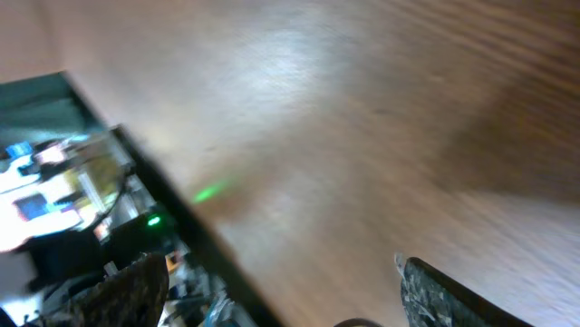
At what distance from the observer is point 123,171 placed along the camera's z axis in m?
0.427

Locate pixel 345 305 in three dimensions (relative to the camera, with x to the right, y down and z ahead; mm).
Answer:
(37, 91, 186)

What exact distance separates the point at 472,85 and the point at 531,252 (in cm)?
5.5

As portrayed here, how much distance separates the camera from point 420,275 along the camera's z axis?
0.082 meters

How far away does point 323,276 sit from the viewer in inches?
7.51

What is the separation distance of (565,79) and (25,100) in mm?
1786

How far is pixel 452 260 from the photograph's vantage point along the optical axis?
0.369 ft

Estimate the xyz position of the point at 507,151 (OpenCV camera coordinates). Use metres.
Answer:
(0.063, -0.003, 0.083)

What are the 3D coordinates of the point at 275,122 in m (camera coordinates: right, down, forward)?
(-0.006, -0.022, 0.158)

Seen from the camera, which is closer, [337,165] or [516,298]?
[516,298]

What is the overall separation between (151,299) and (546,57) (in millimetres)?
120

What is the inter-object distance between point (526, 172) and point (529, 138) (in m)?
0.010

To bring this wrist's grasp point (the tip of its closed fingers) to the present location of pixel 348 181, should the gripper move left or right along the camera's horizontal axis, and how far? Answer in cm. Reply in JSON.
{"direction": "right", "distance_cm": 2.9}

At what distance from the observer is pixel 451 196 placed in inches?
4.00

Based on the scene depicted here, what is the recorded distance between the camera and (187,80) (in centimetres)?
21.8

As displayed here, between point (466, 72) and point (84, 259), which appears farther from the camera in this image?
point (84, 259)

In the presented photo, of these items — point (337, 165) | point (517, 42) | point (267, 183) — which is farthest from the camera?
point (267, 183)

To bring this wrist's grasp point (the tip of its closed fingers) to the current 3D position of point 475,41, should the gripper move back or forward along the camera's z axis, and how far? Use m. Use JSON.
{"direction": "back", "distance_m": 0.017}

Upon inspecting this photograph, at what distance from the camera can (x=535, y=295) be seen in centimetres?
9.5

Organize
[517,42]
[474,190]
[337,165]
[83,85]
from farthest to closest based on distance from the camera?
[83,85]
[337,165]
[474,190]
[517,42]

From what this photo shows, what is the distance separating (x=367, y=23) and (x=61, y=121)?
70.46 inches

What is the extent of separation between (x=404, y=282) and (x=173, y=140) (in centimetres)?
26.4

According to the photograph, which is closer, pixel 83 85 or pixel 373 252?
pixel 373 252

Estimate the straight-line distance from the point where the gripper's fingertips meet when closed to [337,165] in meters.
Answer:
0.059

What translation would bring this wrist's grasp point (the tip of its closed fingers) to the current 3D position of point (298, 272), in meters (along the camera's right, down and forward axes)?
(0.008, 0.046, 0.121)

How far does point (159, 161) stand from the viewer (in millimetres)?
375

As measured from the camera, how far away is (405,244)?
0.417 ft
